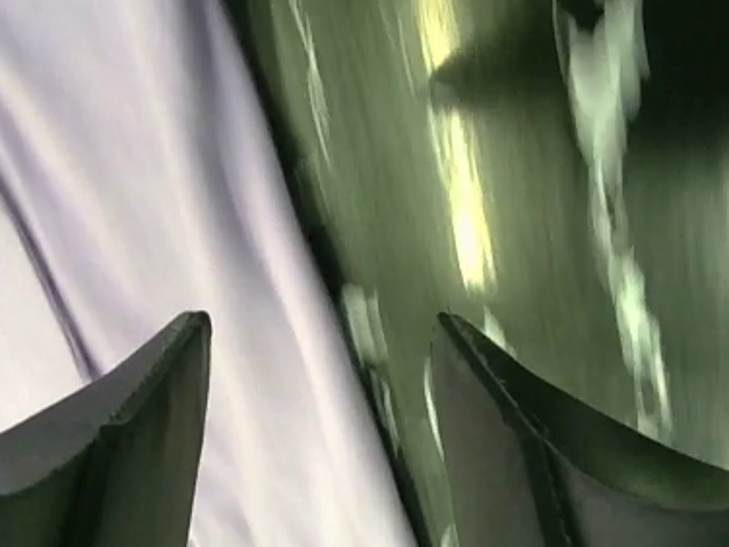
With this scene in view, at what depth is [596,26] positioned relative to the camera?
15.3 cm

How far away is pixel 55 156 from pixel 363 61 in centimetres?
11.7

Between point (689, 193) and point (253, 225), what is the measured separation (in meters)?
0.114

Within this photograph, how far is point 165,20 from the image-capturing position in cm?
18.9

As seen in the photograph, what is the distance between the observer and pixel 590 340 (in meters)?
0.195

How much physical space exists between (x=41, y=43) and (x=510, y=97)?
0.449ft

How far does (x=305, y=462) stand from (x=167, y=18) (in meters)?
0.154

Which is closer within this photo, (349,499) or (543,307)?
(543,307)

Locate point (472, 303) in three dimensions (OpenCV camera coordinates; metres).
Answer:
(0.028, 0.008, 0.205)

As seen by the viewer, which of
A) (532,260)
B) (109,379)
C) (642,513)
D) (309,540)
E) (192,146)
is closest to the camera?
(642,513)

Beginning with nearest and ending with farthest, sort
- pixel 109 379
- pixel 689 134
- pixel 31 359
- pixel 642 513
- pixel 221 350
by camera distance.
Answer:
1. pixel 642 513
2. pixel 109 379
3. pixel 689 134
4. pixel 221 350
5. pixel 31 359

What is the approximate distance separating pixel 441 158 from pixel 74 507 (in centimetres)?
13.4

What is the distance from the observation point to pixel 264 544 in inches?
12.11

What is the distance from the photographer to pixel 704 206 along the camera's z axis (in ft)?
0.540

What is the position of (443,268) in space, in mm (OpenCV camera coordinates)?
(21, -2, 203)

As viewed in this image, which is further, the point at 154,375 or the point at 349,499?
the point at 349,499

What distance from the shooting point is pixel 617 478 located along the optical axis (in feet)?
0.236

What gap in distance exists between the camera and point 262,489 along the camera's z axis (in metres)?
0.286

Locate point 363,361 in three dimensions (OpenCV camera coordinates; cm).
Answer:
(-0.1, 2.7, 23.4)

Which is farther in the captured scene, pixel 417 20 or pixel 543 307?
pixel 543 307

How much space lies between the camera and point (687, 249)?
172mm

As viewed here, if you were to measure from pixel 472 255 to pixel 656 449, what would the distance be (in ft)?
0.374

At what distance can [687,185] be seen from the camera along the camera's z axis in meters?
0.164
